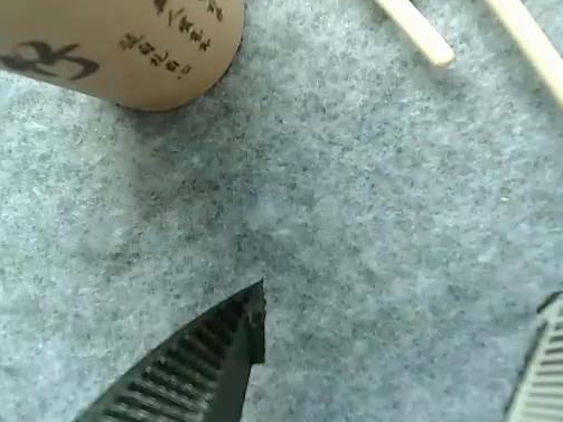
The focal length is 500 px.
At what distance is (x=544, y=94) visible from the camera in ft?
0.419

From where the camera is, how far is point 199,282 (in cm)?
14.5

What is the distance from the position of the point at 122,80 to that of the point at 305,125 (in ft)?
0.165

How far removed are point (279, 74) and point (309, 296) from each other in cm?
6.3

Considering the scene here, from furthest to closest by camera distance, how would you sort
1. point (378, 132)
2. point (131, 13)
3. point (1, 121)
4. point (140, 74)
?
point (1, 121), point (378, 132), point (140, 74), point (131, 13)

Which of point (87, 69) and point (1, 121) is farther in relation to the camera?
point (1, 121)

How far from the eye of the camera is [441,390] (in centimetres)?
12.9

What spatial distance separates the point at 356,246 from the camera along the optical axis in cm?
13.6

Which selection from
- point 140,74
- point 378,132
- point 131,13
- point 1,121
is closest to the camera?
point 131,13

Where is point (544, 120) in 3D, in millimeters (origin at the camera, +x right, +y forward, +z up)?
(66, 127, 23)

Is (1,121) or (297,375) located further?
(1,121)

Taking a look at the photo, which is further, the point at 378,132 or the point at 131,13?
the point at 378,132

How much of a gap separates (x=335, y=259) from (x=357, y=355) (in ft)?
0.086

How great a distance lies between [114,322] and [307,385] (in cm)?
6.0

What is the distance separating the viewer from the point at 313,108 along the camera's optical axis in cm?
14.1

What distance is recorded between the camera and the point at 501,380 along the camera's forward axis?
125 mm

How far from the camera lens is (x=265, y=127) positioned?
0.144 m

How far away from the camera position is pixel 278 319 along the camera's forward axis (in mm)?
139

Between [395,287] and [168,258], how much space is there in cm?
6.5

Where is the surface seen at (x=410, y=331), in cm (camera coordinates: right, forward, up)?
(3.4, 13.1, -3.2)

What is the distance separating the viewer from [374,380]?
133mm

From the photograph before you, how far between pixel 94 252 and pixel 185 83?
59 millimetres

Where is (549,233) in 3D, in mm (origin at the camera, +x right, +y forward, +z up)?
(66, 125, -6)
